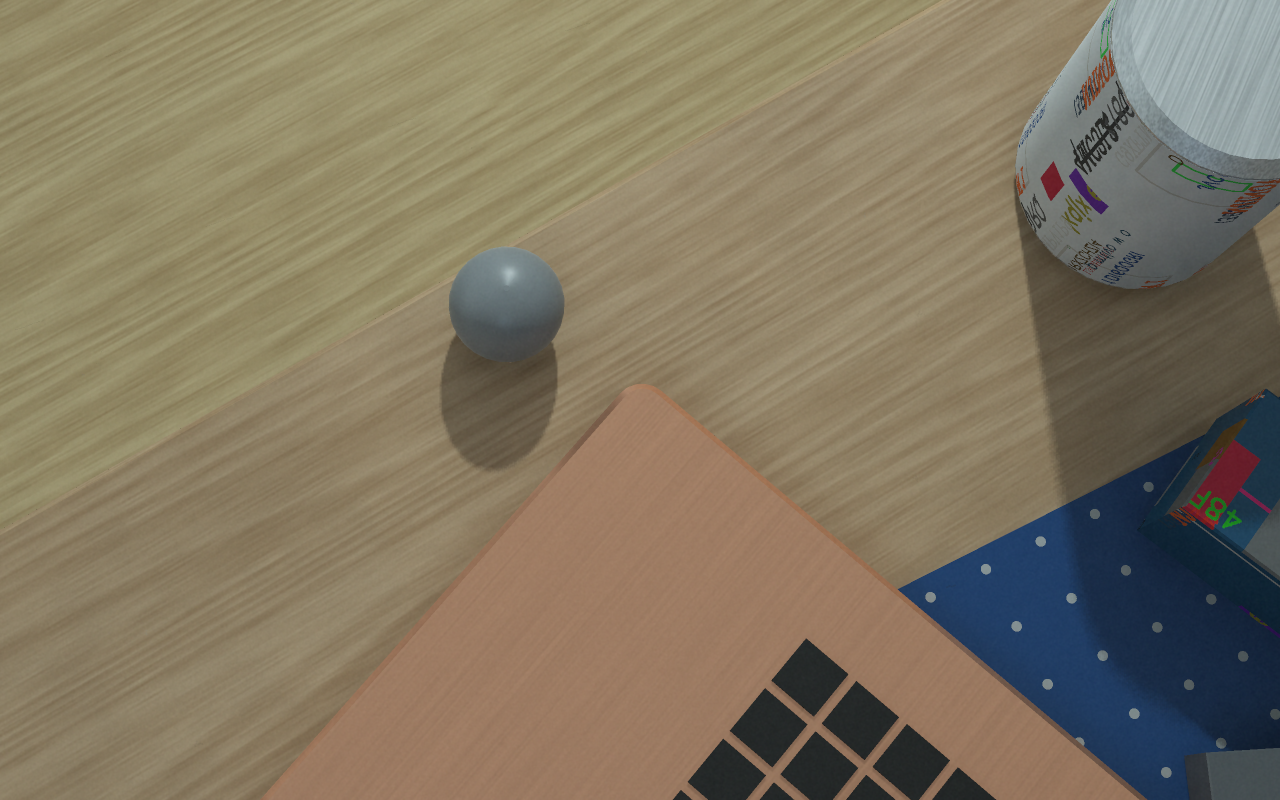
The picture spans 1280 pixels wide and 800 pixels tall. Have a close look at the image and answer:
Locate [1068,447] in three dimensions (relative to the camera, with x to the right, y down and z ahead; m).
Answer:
(0.132, 0.015, 0.597)

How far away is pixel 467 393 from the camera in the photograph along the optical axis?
58.9 centimetres

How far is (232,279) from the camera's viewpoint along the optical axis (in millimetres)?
1383

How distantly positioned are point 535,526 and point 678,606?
0.157 ft

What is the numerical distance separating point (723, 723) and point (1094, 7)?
0.869ft

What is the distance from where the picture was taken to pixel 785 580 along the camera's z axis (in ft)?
1.863

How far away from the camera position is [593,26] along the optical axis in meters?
1.445

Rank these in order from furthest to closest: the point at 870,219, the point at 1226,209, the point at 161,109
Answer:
1. the point at 161,109
2. the point at 870,219
3. the point at 1226,209

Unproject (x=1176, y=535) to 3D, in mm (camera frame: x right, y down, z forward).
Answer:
(159, 40, 571)

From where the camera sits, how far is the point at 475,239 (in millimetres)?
1401

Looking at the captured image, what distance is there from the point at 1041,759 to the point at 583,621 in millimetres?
139

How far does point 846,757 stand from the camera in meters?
0.557

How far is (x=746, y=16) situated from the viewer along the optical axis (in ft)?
4.771

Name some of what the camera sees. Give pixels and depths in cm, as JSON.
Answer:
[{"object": "ball", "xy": [506, 304], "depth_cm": 56.0}]

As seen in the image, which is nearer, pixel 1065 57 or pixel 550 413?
pixel 550 413

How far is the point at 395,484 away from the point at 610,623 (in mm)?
78

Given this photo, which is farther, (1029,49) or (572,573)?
(1029,49)

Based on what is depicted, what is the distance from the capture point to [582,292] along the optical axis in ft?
1.962
